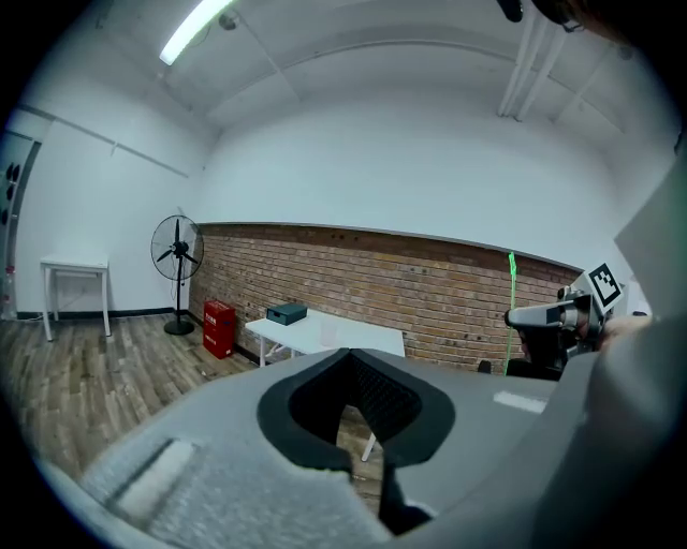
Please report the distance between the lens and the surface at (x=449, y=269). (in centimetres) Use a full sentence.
The estimated depth of the surface at (x=449, y=269) from the camera is 102.0 cm.

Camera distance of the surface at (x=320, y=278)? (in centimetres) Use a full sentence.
In camera coordinates, the surface at (x=320, y=278) has a depth of 129.5 cm.

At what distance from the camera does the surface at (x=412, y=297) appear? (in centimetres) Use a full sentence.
The camera is separated from the surface at (x=412, y=297) by 108.3 cm.

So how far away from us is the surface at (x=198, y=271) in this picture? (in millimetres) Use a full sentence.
In camera coordinates, the surface at (x=198, y=271) has a depth of 1894 mm.

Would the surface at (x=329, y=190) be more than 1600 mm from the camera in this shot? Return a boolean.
False

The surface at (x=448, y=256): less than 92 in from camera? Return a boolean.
True

